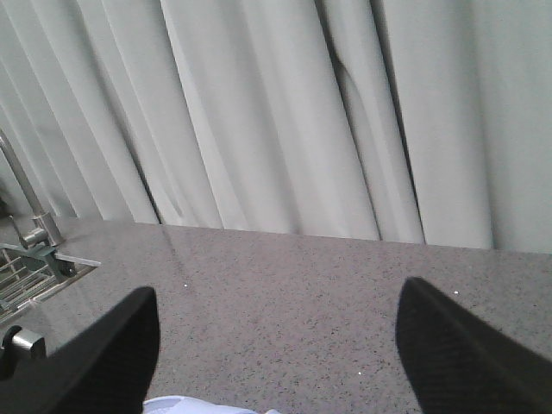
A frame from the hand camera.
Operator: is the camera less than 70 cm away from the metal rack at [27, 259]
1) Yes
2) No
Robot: 2
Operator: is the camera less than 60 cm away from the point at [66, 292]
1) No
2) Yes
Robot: 1
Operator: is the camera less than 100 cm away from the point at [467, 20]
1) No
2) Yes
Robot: 2
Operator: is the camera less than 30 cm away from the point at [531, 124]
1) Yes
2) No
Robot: 2
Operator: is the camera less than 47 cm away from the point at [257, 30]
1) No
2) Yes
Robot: 1
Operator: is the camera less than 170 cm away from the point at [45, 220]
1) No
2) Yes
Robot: 2
